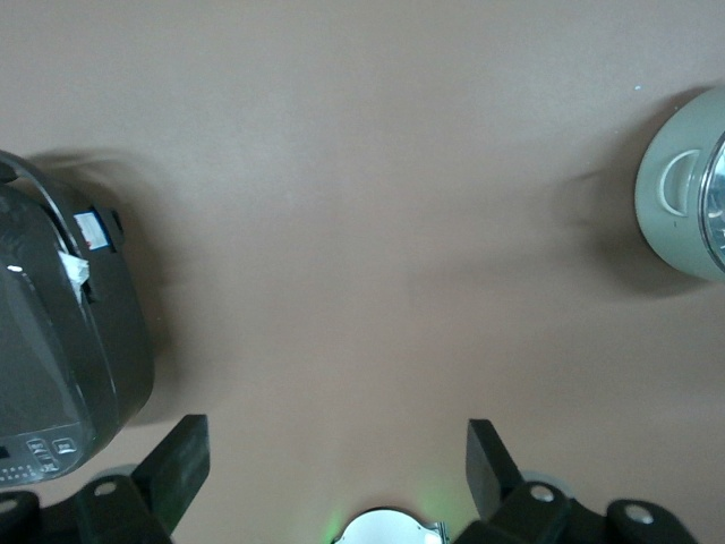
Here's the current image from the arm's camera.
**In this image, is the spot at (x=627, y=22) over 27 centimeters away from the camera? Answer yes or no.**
Yes.

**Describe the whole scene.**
A wrist camera looks down at a plain beige surface with a black appliance on the left and a pale green pot with a clear lid on the right. Two black gripper fingers reach in from the bottom, with a white rounded object and a green glow between them. The middle of the surface is empty.

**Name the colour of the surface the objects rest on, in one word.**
Beige

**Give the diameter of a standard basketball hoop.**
18 inches (about 46 cm)

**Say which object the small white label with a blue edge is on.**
The label is on the black appliance at the left.

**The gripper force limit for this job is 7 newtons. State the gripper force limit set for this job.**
The gripper force limit is 7 newtons.

